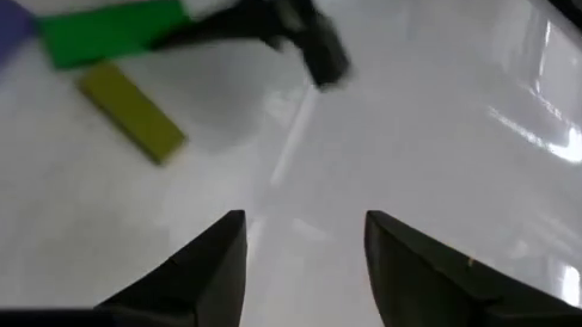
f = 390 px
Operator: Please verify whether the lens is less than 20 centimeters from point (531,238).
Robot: no
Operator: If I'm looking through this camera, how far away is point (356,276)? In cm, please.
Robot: 30.5
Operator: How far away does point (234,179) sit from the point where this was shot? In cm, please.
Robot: 27.2
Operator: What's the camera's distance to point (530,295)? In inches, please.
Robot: 2.5
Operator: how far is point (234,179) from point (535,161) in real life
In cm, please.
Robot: 34.0
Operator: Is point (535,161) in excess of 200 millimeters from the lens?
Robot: yes
